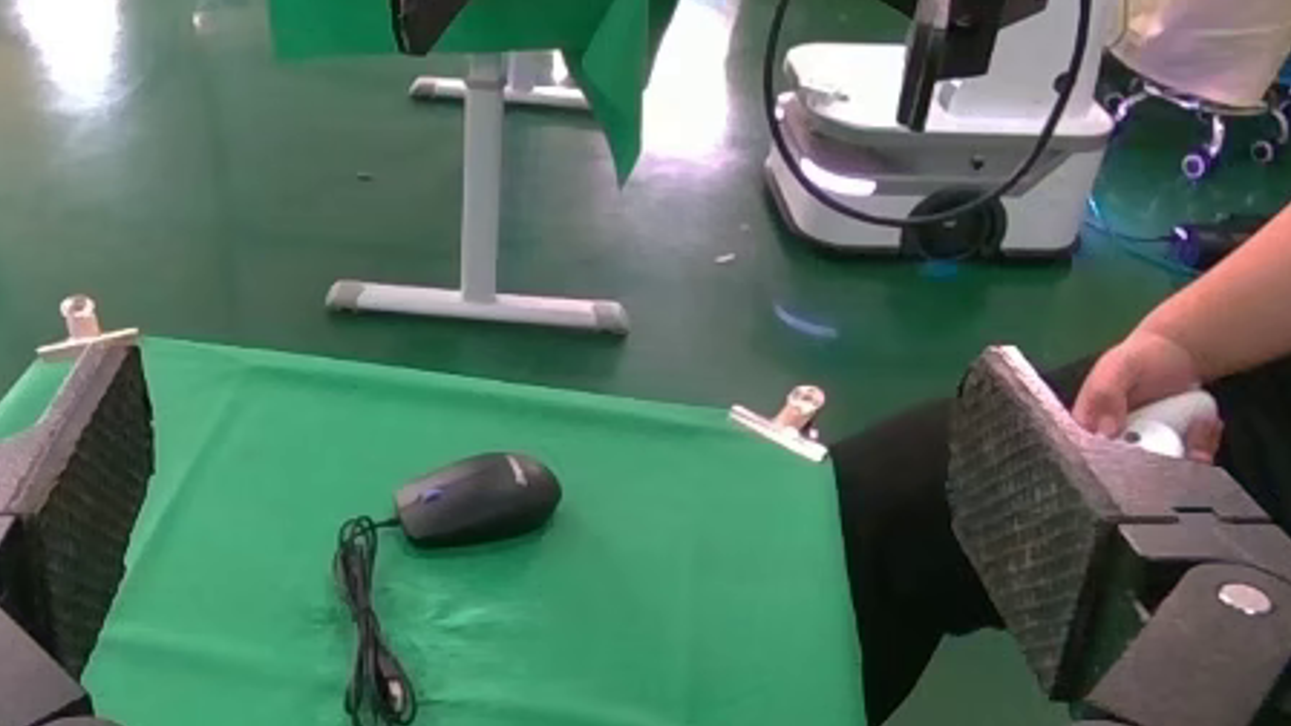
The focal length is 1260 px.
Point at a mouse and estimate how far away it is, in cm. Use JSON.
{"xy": [485, 499], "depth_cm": 77.2}
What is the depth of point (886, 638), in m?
0.842
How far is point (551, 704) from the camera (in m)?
0.681
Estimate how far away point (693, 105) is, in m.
3.060
